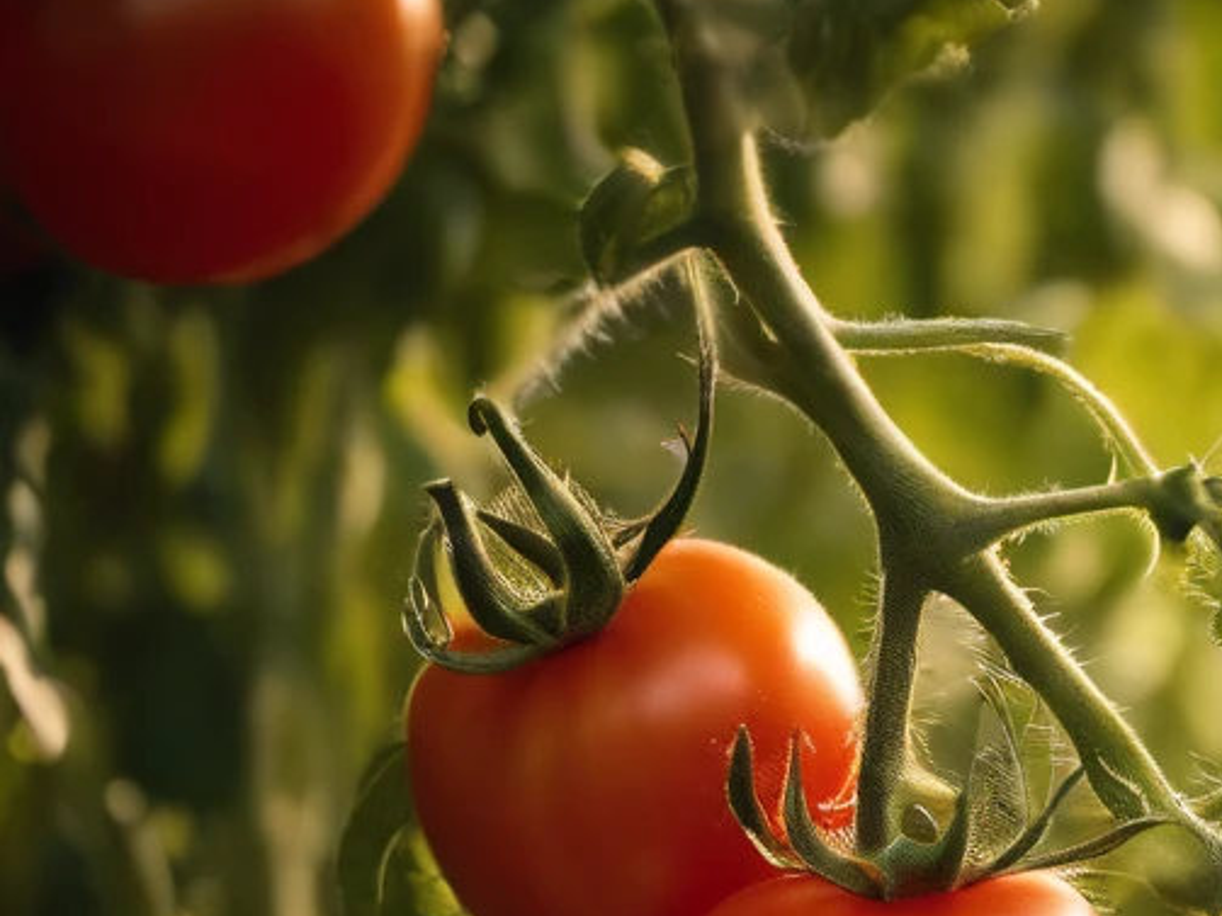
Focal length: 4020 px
Physically, the tomato calyx @ 938,817 is about 0.048 m in length.
